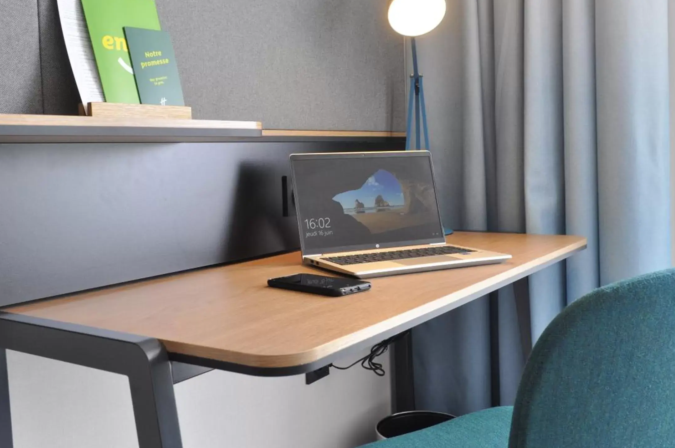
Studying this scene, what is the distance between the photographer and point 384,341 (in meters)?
1.95

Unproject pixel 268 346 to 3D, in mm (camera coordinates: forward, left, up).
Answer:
(753, 77, -136)

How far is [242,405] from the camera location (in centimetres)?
150

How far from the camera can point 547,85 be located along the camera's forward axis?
172 cm

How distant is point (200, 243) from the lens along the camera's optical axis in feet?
4.38

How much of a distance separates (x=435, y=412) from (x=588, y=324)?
127 centimetres

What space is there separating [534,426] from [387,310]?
276 mm

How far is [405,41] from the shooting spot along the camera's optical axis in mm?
2051

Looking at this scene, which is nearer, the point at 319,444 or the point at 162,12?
the point at 162,12

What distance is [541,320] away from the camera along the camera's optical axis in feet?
5.67

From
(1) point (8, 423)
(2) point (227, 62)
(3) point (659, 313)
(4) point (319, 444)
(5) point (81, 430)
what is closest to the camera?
(3) point (659, 313)

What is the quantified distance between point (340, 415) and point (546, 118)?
96cm

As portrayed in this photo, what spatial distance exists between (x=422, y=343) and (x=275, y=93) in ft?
2.91

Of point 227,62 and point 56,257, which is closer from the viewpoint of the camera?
point 56,257

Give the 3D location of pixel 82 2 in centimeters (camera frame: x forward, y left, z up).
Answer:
(112, 43, 37)

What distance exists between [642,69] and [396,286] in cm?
91

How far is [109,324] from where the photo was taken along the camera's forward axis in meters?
0.89

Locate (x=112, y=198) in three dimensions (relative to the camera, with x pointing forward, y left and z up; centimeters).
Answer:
(118, 39, 5)

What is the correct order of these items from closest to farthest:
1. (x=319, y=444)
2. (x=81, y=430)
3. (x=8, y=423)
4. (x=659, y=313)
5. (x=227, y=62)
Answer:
(x=659, y=313)
(x=8, y=423)
(x=81, y=430)
(x=227, y=62)
(x=319, y=444)

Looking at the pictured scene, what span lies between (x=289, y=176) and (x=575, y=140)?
0.72 meters

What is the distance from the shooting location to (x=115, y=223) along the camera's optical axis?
46.3 inches

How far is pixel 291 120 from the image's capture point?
1.61 metres
